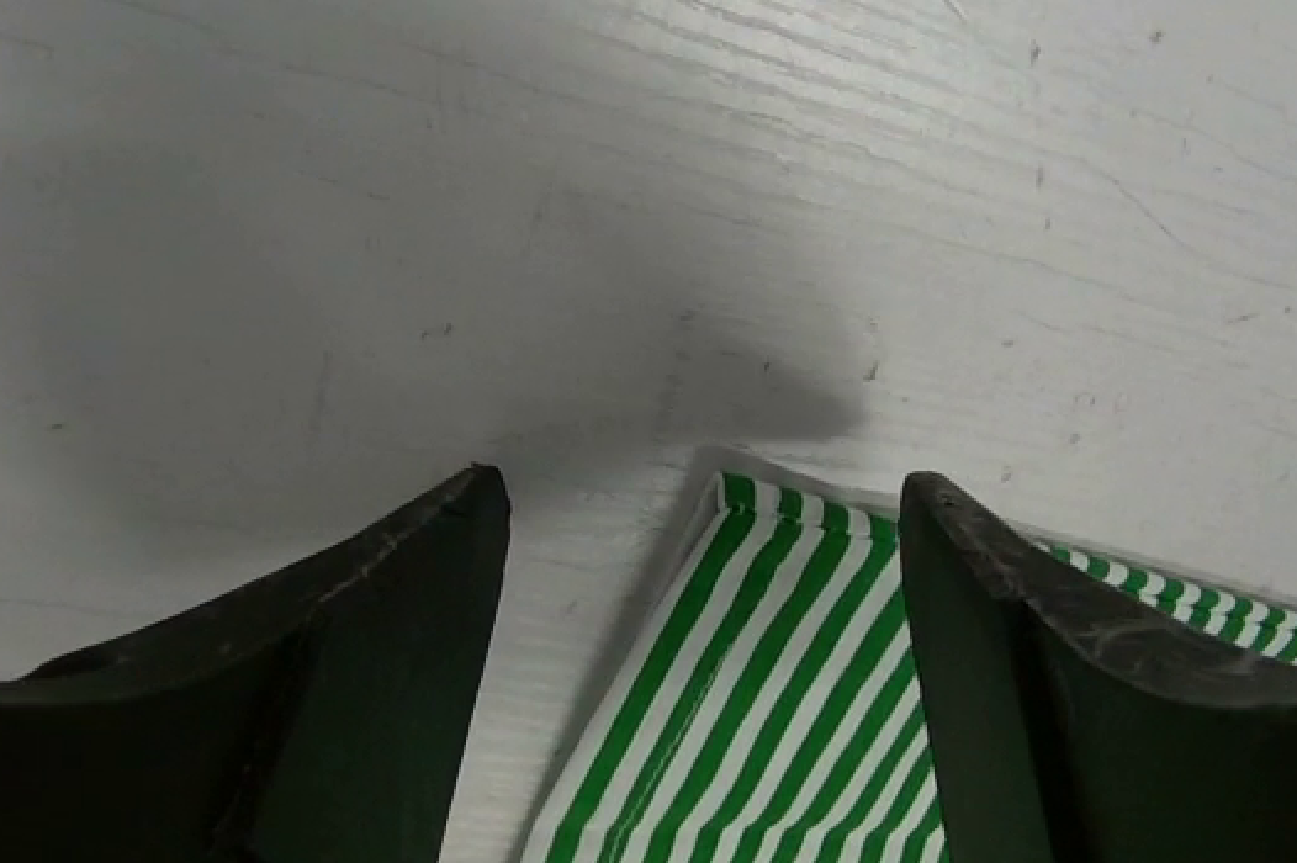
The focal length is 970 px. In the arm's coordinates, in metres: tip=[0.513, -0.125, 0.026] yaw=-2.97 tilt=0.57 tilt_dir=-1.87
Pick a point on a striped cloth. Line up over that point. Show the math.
Striped cloth: pixel (738, 817)
Going straight down, the gripper lands at: (687, 472)
Gap right in the picture: about 0.009 m
Gap up in the picture: about -0.079 m
Picture right, in the arm's axes = (cos(yaw), sin(yaw)) = (cos(-2.97), sin(-2.97)) = (-0.985, -0.171)
Picture up, in the arm's axes = (-sin(yaw), cos(yaw)) = (0.171, -0.985)
Move = gap right * picture right + gap up * picture up = 0.009 * (-0.985, -0.171) + (-0.079) * (0.171, -0.985) = (-0.022, 0.076) m
New position = tip + move = (0.513, -0.125) + (-0.022, 0.076) = (0.491, -0.049) m
Distance to move = sqrt((-0.022)^2 + 0.076^2) = 0.079 m
Lined up to begin with (within 0.02 m)? 0.079 >= 0.02, so no
